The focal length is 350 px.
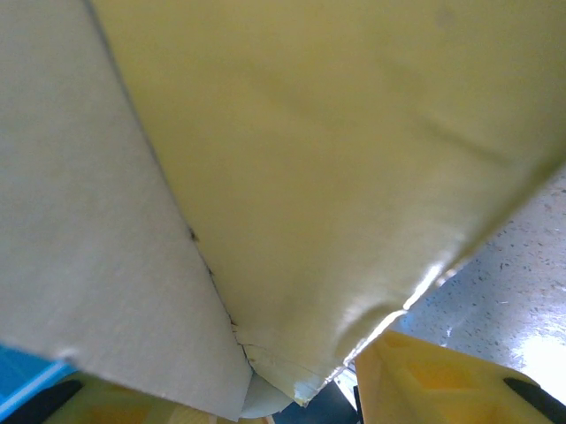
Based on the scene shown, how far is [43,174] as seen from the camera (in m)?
0.04

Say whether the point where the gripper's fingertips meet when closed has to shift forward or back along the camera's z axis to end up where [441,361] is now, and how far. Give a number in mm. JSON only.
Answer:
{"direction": "back", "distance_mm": 22}

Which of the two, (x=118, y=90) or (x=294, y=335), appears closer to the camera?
(x=118, y=90)

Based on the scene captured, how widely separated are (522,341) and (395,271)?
0.714 ft

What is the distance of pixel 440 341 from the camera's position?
29.6 cm

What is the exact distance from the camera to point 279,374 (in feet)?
0.35

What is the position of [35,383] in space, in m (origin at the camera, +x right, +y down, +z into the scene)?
(-0.356, 0.241, 0.490)

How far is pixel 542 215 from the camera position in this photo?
0.16 m

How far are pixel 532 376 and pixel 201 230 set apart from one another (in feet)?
0.88

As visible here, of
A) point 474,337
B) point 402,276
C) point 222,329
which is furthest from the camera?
point 474,337

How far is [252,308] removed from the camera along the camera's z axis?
80mm

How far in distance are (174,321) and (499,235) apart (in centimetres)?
18.2

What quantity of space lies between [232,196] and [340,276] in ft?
0.08

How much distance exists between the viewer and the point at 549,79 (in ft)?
0.13

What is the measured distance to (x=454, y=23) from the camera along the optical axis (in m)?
0.04

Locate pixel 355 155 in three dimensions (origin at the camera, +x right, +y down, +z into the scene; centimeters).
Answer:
(1.0, -0.9, 4.9)

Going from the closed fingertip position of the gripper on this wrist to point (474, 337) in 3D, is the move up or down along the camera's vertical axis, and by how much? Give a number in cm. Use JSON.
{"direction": "down", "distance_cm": 5.6}

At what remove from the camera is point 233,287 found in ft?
0.25

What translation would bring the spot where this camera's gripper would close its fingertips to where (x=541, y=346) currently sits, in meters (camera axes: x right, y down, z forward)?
(0.155, 0.045, 0.115)

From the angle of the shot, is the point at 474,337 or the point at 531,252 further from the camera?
the point at 474,337

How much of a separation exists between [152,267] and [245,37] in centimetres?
3.7

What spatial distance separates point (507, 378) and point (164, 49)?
79 millimetres

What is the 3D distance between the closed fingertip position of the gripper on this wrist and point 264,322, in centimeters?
1.4

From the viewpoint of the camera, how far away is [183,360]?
0.07 metres

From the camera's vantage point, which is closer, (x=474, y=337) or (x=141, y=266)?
(x=141, y=266)

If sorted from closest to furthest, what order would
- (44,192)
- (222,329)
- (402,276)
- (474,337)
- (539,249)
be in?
(44,192) < (402,276) < (222,329) < (539,249) < (474,337)

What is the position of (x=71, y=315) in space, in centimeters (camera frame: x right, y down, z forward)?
(-2.7, 1.3, 4.3)
